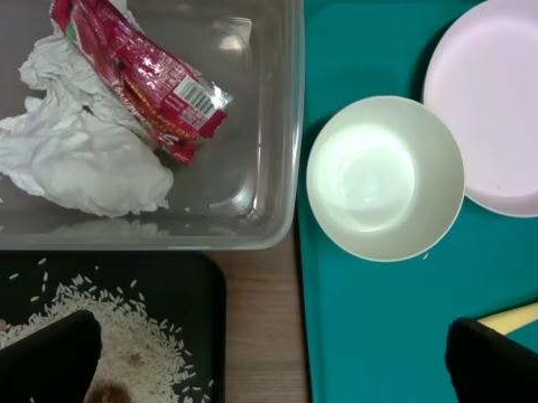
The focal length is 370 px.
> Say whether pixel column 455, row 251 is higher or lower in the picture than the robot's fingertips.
higher
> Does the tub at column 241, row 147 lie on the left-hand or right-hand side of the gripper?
left
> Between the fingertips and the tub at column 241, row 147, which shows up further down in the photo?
the fingertips
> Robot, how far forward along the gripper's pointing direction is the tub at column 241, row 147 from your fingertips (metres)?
0.212
